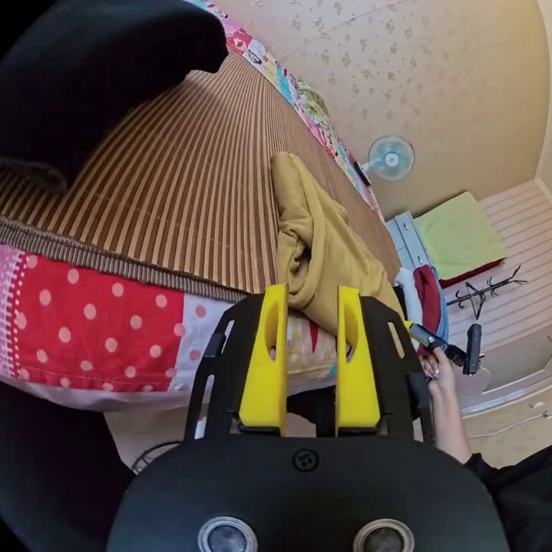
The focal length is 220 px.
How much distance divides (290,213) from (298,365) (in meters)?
0.191

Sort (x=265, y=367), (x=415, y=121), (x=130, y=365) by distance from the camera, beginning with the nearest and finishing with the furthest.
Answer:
(x=265, y=367), (x=130, y=365), (x=415, y=121)

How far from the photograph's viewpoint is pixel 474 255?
154.7 centimetres

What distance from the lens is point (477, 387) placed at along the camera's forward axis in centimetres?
125.9

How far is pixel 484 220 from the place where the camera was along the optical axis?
4.999ft

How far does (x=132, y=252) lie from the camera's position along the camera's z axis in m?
0.129

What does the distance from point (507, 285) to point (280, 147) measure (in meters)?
2.580

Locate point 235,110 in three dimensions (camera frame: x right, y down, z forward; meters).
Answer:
(-0.085, -0.295, 0.327)

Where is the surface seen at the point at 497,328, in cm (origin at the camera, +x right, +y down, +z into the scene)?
(222.6, 50.9, 139.3)

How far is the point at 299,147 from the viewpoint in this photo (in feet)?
1.759

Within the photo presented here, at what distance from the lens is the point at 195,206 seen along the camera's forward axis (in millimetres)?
187

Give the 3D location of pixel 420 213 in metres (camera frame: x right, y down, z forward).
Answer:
(1.625, -0.761, 2.068)

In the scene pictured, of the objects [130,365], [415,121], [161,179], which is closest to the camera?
[130,365]

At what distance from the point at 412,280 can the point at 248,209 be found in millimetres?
770

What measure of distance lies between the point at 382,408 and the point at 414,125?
197.6 cm

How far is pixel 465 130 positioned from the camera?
3.668ft

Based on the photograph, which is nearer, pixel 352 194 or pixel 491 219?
pixel 352 194

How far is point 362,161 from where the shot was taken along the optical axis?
1.571 meters

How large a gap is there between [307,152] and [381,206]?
5.856ft

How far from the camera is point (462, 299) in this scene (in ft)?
5.291

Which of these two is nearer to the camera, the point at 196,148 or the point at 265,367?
the point at 265,367

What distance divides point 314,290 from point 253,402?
168 millimetres

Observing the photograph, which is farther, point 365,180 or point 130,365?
point 365,180
